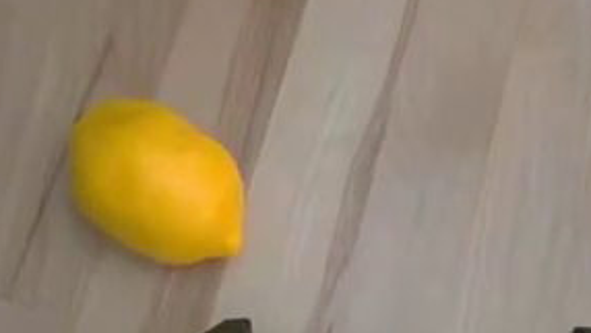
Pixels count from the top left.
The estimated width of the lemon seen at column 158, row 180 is 5.6 centimeters.
